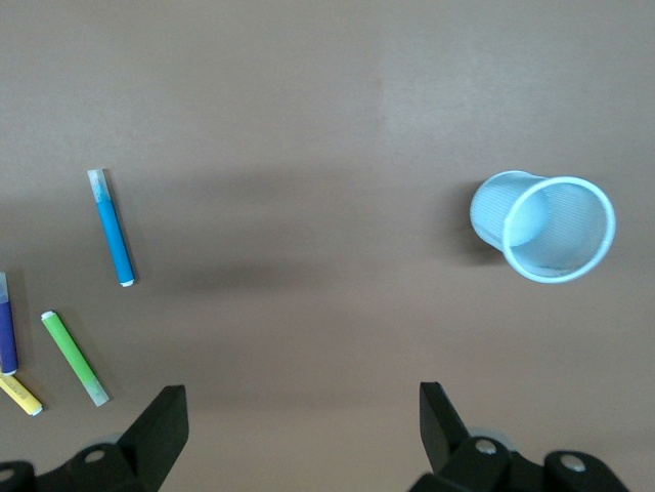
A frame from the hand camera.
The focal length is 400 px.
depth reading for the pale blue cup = 398 mm.
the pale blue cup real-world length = 122 mm.
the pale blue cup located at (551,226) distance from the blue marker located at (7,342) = 629 mm.
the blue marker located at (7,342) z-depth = 470 mm.
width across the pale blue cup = 85 mm.
